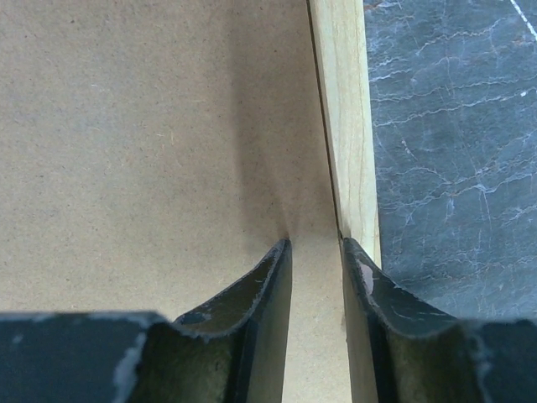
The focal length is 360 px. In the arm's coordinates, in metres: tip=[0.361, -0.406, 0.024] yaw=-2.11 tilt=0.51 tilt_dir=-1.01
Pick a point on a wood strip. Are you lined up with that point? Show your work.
Wood strip: pixel (355, 206)
Spot straight below the gripper: (312, 241)
Offset right in the picture: about 0.018 m
Offset up in the picture: about 0.015 m
Picture right, in the arm's axes = (cos(yaw), sin(yaw)) = (cos(-2.11), sin(-2.11)) = (-0.513, -0.858)
Picture up, in the arm's axes = (-sin(yaw), cos(yaw)) = (0.858, -0.513)
Move = offset right * picture right + offset up * picture up = 0.018 * (-0.513, -0.858) + 0.015 * (0.858, -0.513) = (0.004, -0.023) m
New position = tip + move = (0.361, -0.406) + (0.004, -0.023) = (0.365, -0.429) m
Distance to move = sqrt(0.004^2 + (-0.023)^2) = 0.023 m
Lined up (within 0.02 m)? 0.023 >= 0.02, so no
